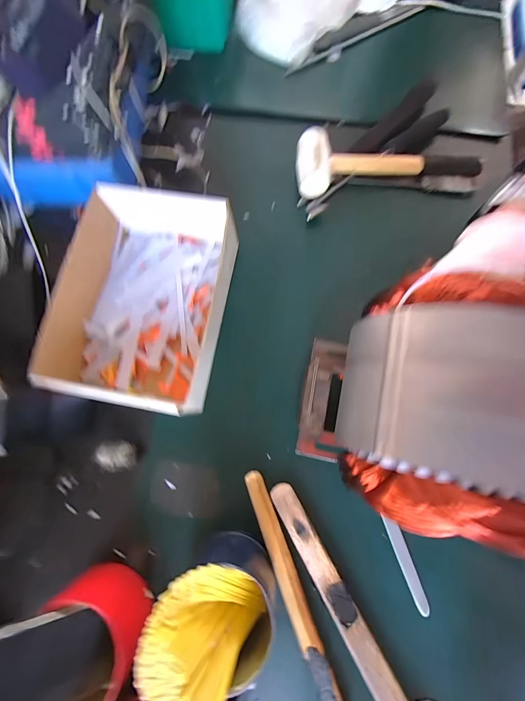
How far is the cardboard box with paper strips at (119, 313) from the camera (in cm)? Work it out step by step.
Endpoints: (164, 191), (116, 405)
Real size ≈ 27.2 cm
Size in pixels = √((164 − 116)² + (405 − 191)²) = 219 px
Focal length ≈ 290 px
Depth = focal length × real size ÷ size in pixels = 290 × 27.2 ÷ 219 = 36.0 cm
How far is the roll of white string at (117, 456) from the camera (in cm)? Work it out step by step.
Endpoints: (93, 456), (137, 456)
Real size ≈ 5.3 cm
Size in pixels = 137 − 93 = 44 px
Depth = focal length × real size ÷ size in pixels = 290 × 5.3 ÷ 44 = 34.9 cm
